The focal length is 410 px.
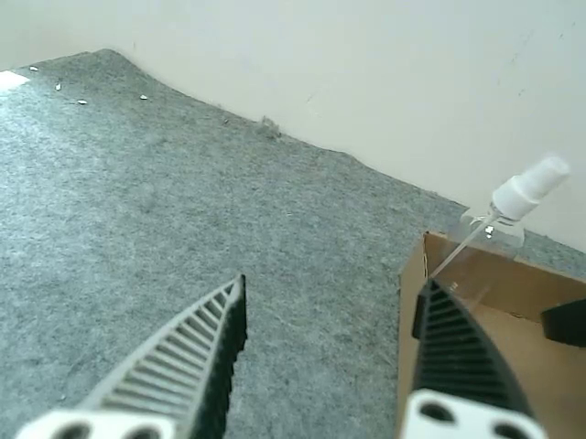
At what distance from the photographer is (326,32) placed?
43.4 cm

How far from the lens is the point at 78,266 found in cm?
28.7

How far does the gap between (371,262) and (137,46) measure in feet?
1.339

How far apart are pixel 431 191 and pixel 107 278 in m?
0.356

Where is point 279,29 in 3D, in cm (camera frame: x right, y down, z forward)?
(-1.3, -20.9, 45.1)

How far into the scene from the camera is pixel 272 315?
0.950ft

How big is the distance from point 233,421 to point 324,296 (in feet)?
0.382

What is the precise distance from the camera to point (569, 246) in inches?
17.82

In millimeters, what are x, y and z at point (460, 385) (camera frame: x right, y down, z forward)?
(34, 33, 84)

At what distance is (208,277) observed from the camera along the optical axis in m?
0.304

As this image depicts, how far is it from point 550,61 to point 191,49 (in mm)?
384

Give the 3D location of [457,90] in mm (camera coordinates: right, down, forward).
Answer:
(166, -132, 416)

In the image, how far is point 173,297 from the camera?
284 mm

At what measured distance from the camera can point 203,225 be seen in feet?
1.140

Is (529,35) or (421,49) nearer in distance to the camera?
(529,35)

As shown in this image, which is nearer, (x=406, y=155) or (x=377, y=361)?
(x=377, y=361)

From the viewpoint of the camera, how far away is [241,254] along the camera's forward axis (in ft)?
1.083

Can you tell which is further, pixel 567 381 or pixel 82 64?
pixel 82 64

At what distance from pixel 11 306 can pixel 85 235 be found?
0.074 meters

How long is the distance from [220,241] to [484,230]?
0.642 ft

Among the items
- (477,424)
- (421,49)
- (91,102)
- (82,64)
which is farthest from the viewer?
(82,64)

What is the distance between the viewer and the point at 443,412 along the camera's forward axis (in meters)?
0.074

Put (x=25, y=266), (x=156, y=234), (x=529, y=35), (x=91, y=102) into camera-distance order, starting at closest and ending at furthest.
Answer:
(x=25, y=266), (x=156, y=234), (x=529, y=35), (x=91, y=102)
